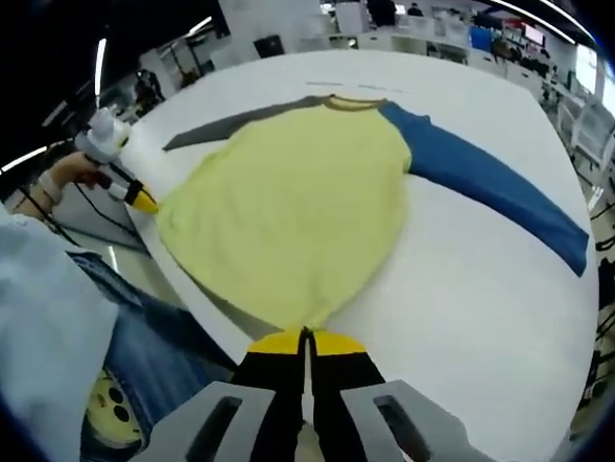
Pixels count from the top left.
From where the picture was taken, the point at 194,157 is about 41 cm away.
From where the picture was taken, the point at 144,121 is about 106 cm away.
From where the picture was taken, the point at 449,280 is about 16 cm away.
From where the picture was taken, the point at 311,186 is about 26 cm away.
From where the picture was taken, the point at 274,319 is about 17 cm away.
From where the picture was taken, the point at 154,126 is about 79 cm away.
